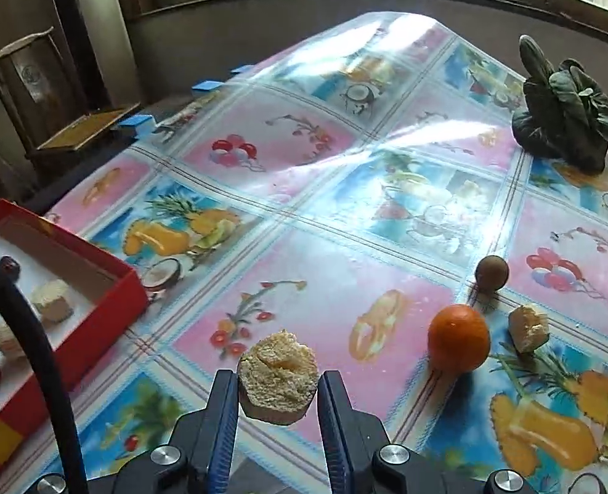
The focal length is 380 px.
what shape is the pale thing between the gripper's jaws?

it's roughly round, with a flat face toward the camera.

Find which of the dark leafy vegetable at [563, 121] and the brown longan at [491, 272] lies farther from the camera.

dark leafy vegetable

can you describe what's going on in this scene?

a dark two-fingered gripper is holding a pale, crumbly piece over a table with a shiny printed cover. an orange fruit, a small brown ball and another pale chunk sit on the right, with dark green leaves farther back. there's a red-sided box on the left and a wooden chair in the background.

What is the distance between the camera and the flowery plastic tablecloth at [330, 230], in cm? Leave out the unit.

27.4

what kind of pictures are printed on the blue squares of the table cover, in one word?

fruit

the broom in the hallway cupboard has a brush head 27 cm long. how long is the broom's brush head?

27 cm long

